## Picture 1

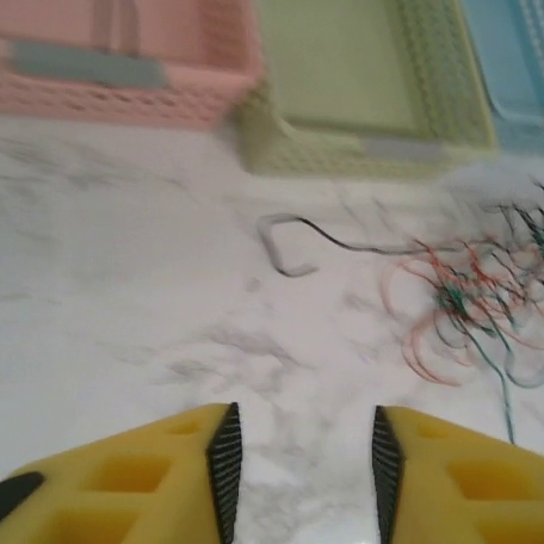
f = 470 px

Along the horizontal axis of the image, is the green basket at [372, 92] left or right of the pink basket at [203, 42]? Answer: Right
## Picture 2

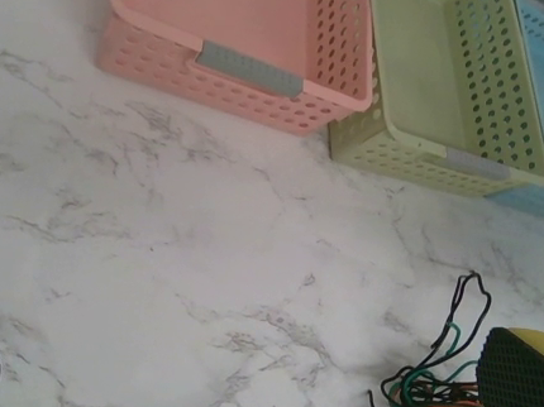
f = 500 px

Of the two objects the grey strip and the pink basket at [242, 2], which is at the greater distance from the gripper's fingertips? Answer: The pink basket
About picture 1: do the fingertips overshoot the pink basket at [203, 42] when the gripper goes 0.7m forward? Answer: Yes
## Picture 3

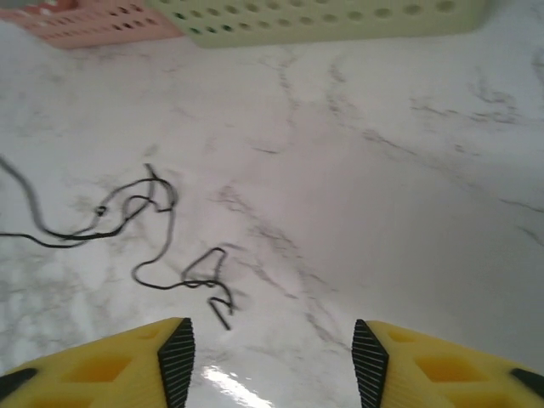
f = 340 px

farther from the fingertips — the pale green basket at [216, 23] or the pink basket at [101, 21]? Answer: The pink basket
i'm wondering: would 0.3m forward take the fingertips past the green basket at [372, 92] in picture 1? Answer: No
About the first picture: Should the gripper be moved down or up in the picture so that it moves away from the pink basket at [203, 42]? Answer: Down
